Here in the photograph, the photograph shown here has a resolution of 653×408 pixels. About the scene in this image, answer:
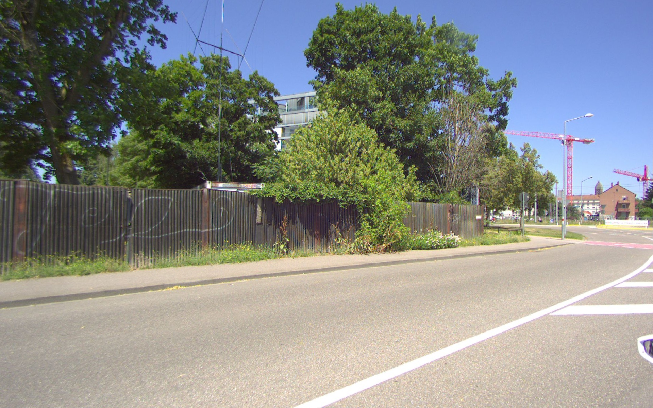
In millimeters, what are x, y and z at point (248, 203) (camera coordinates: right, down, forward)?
(-2534, -92, 10544)

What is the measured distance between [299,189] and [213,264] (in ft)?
12.6

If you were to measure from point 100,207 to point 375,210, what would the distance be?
9.01 metres

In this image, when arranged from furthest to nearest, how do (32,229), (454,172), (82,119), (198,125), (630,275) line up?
(198,125) > (454,172) > (82,119) > (630,275) > (32,229)

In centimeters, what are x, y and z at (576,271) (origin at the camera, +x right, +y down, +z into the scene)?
(667, 169, 903)

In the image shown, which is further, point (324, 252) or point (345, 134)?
point (345, 134)

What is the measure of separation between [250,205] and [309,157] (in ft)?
21.3

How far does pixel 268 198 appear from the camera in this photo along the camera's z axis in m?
11.0

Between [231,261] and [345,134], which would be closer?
[231,261]

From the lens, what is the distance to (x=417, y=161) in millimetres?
19969

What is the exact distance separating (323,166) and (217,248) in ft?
22.2

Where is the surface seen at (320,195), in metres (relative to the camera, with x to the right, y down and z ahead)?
(-0.30, -0.36, 11.75)

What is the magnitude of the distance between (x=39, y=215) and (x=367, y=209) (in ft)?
33.4

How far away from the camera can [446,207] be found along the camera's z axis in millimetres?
16946

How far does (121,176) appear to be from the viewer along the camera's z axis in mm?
39790

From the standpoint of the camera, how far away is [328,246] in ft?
41.3

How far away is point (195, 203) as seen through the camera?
9610 mm

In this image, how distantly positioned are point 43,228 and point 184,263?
3122 mm

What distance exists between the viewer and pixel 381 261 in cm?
1049

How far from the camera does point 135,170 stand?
41.2 meters

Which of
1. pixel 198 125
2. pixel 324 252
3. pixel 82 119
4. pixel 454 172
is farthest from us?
pixel 198 125

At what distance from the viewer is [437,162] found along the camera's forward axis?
1934 cm

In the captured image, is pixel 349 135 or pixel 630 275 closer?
pixel 630 275
